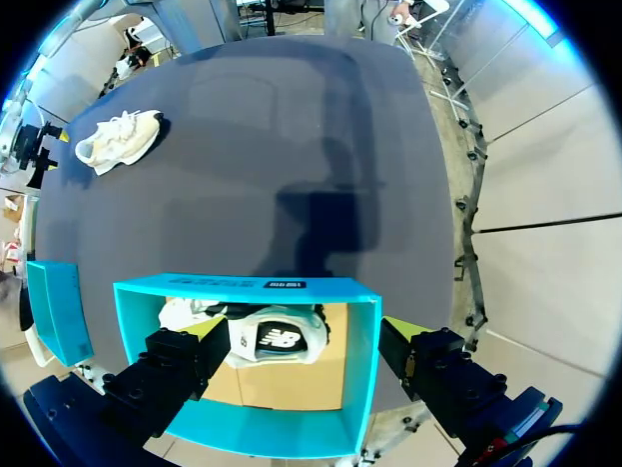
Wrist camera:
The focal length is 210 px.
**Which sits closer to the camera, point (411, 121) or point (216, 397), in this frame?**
Of point (411, 121) and point (216, 397), the lower depth value goes to point (216, 397).

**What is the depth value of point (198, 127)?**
In this image, the depth of point (198, 127) is roughly 36.9 cm.

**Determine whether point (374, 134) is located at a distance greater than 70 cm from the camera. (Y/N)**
N

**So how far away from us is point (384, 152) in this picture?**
Point (384, 152) lies at roughly 38.1 cm from the camera.

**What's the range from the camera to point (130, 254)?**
Seen from the camera, point (130, 254) lies at a depth of 34.1 cm.

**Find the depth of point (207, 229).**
From where the picture was taken, point (207, 229) is about 35.4 cm away.

